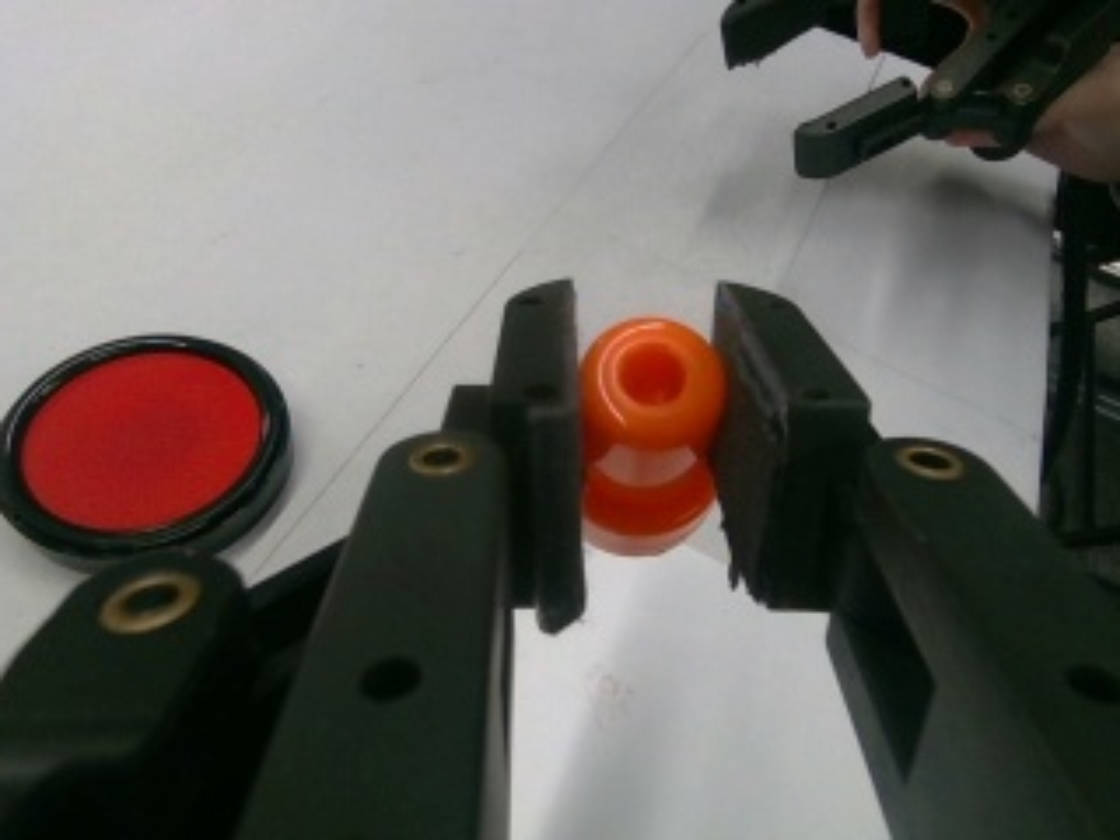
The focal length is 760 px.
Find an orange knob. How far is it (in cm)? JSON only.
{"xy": [649, 365], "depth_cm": 10.5}
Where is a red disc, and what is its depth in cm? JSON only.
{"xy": [141, 446], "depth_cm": 19.2}
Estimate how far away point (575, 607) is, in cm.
8.9
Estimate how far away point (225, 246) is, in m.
0.253
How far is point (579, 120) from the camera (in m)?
0.335
